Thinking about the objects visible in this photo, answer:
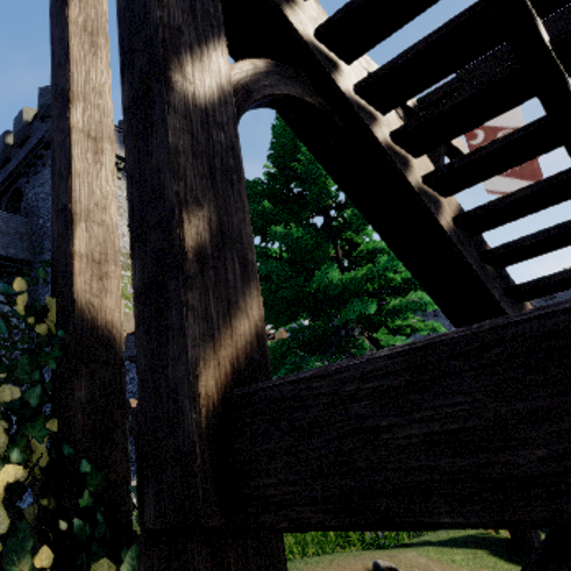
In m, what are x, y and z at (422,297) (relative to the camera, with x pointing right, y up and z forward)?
(2.17, -0.22, 9.06)

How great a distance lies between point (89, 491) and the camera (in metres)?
2.47

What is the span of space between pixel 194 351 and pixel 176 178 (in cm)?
60

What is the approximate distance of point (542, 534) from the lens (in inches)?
298

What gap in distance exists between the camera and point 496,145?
3.28m

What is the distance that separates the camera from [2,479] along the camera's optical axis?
1917 millimetres

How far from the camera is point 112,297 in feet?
9.76

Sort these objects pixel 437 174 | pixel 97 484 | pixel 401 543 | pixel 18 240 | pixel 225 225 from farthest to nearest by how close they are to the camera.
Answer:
pixel 18 240, pixel 401 543, pixel 437 174, pixel 97 484, pixel 225 225

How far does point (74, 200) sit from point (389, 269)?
716cm

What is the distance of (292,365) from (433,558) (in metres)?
4.36

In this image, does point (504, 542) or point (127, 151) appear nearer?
point (127, 151)

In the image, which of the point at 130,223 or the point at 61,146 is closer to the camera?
the point at 130,223

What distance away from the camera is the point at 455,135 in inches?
134

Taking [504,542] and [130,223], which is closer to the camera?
[130,223]

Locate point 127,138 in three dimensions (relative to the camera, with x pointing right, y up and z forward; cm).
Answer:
(-62, 56, 197)

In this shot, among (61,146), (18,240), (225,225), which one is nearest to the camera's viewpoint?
(225,225)

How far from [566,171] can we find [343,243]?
9318 mm

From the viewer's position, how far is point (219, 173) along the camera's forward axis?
1.92 m

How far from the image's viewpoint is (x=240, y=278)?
5.97ft

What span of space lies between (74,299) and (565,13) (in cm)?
782

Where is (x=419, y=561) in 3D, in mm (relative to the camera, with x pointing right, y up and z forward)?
(1372, -2935, 5700)

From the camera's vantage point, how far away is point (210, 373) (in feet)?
5.10

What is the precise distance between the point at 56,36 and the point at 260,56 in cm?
162
